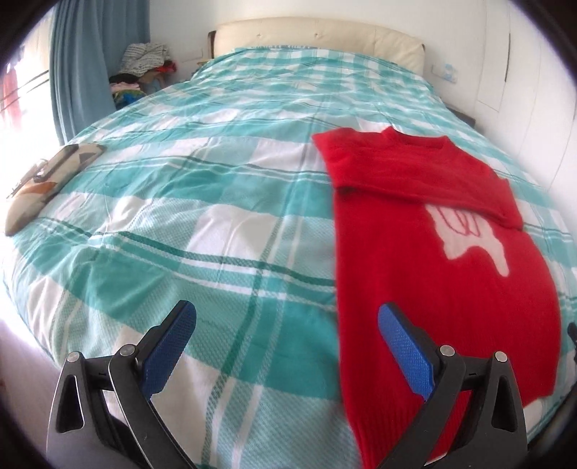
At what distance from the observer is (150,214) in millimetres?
220

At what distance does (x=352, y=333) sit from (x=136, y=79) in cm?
234.0

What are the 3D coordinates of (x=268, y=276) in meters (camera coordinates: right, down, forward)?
(-0.014, 0.029, 0.174)

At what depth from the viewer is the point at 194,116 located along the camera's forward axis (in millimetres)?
476

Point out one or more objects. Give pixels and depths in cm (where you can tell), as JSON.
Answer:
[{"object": "red knitted sweater", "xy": [433, 274], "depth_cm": 16.5}, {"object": "patterned pillow", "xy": [47, 184]}, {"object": "blue curtain", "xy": [87, 61]}]

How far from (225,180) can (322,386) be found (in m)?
0.26

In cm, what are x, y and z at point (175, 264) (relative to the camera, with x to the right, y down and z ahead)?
(-9.9, 2.2, 18.1)

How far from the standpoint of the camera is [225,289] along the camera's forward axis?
168 mm

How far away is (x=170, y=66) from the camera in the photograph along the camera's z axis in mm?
1443

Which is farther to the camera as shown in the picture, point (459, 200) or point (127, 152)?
point (127, 152)

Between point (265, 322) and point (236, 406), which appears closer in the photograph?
point (236, 406)

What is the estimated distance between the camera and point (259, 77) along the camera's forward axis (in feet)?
3.16

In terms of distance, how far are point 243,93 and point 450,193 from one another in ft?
2.34

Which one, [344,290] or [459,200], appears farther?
[459,200]

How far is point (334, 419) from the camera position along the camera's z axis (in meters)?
0.10

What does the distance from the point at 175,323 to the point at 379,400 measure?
123 millimetres

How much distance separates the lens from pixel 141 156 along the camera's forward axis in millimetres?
340

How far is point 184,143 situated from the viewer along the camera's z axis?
0.36m
